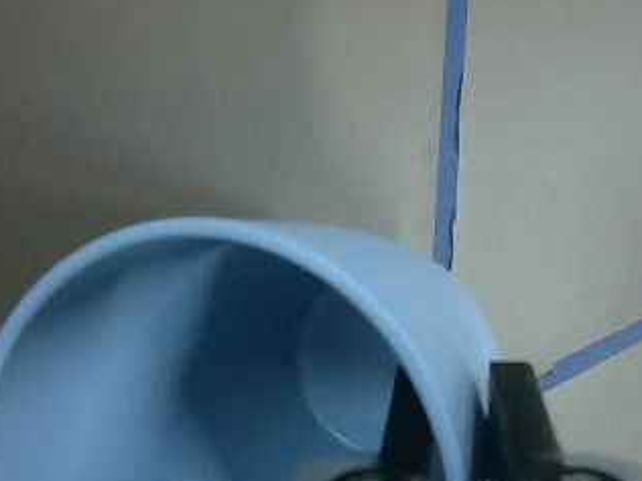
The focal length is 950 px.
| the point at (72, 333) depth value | 170 mm |
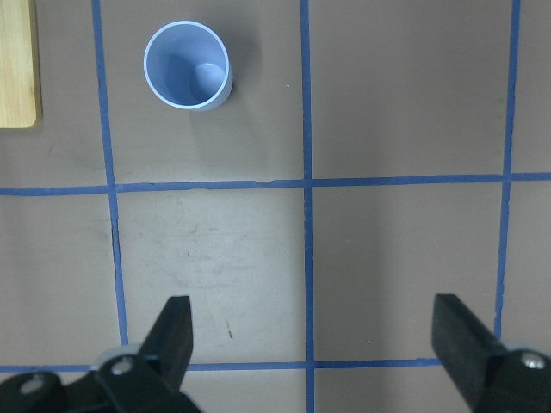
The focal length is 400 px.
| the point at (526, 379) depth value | 92 mm |
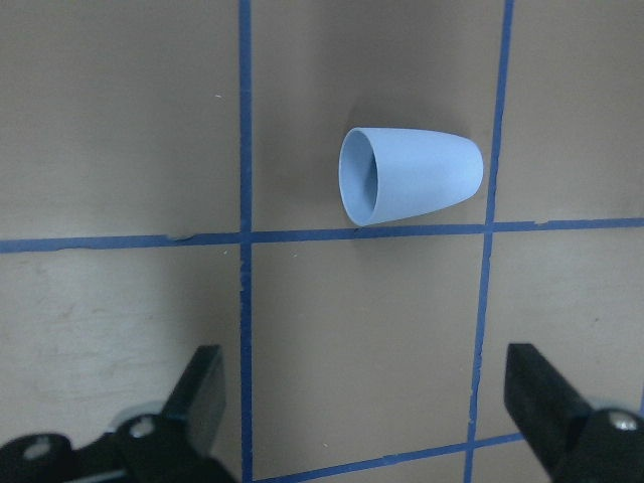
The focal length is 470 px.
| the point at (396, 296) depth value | 457 mm |
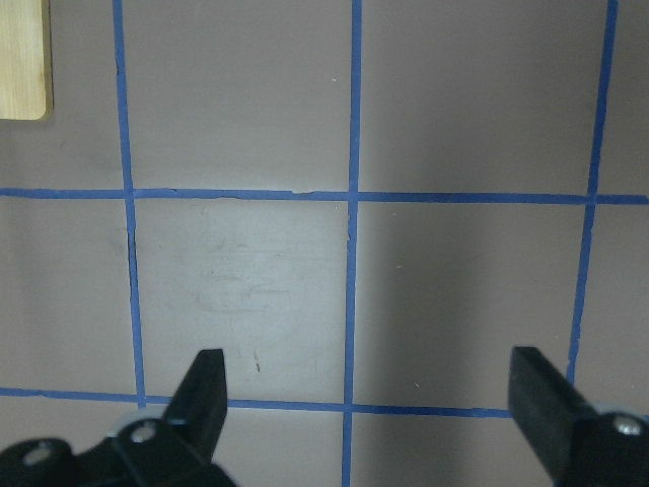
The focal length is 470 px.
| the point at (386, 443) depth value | 543 mm |
